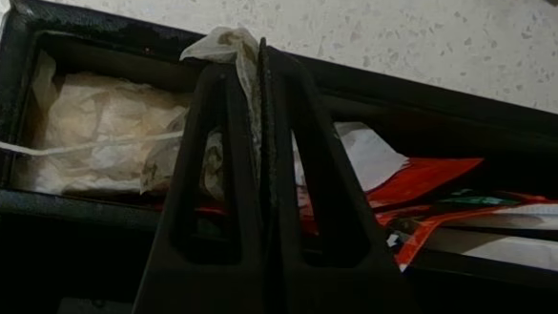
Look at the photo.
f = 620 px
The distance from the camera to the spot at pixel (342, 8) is two hundred fifty-one millimetres.
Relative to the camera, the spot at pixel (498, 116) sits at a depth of one hundred fifty-three millimetres.
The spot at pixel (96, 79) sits one hundred thirty-one millimetres from the camera.
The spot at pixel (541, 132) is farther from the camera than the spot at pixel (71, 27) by forty-three millimetres.
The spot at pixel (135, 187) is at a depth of one hundred twenty-seven millimetres.
